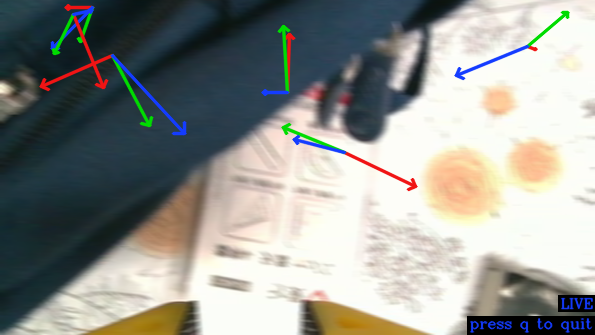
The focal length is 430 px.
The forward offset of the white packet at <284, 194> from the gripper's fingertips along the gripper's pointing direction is eleven centimetres.
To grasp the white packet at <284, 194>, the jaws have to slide right.
